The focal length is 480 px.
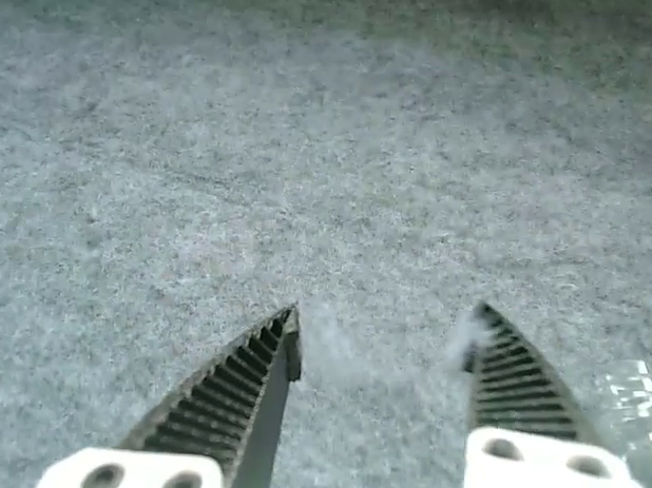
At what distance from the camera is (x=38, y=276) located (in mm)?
208

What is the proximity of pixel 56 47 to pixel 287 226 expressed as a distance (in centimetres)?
19.5

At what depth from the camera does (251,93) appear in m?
0.268

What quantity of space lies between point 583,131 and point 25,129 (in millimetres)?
296

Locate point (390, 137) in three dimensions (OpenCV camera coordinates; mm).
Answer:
(34, -56, 250)

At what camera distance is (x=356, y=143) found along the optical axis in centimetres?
24.8

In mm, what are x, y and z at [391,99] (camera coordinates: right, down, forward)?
(37, -81, 265)

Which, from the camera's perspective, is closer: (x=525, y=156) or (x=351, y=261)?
(x=351, y=261)

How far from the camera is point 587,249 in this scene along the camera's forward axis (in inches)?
8.43

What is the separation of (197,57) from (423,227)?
0.172 metres

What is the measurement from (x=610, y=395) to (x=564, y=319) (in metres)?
0.032

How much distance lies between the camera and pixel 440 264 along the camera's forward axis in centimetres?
21.0

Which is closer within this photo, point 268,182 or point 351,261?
point 351,261

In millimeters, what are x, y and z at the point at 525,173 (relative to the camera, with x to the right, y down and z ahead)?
(100, -35, 237)

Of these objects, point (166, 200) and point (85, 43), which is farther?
point (85, 43)

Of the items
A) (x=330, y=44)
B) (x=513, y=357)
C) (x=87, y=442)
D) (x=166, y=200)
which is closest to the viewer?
(x=513, y=357)

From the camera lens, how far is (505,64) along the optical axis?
0.280m

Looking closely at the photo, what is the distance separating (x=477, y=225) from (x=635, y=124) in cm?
11.6

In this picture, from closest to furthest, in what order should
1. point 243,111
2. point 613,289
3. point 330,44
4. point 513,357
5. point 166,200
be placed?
point 513,357 → point 613,289 → point 166,200 → point 243,111 → point 330,44

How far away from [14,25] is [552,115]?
33.1 centimetres

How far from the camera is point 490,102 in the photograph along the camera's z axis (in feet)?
0.866

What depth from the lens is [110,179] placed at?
0.236 meters

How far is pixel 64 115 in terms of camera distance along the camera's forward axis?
25.9 cm
